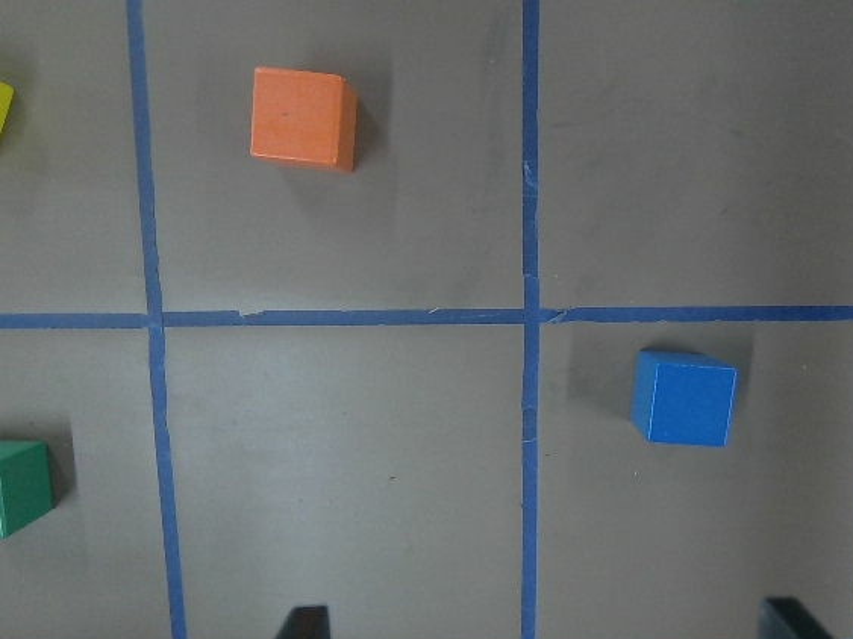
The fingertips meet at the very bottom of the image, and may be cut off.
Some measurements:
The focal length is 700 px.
The orange block at x=305, y=112: does the gripper go up or down in its camera picture to point straight at it? Up
Project the fingertip-to-green cube vector onto the approach axis: how long is it? 28.8 cm
Sideways, where's the blue block at x=682, y=389 compared to the fingertips? Right: 10.4 cm
